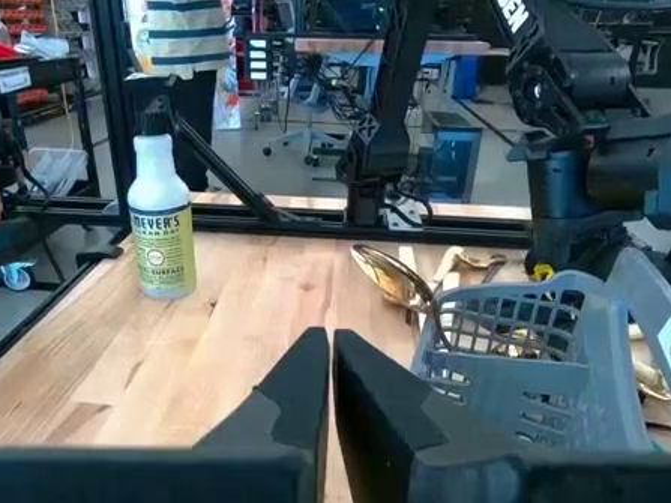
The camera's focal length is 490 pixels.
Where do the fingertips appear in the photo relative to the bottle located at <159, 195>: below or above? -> In the photo, the fingertips are below the bottle located at <159, 195>.
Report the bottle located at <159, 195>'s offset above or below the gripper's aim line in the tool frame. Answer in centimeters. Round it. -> The gripper should go 6cm down.
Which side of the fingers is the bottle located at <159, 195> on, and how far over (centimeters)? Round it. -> 15cm left, approximately.
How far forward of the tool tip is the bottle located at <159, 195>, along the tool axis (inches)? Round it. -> 16in along the approach axis.
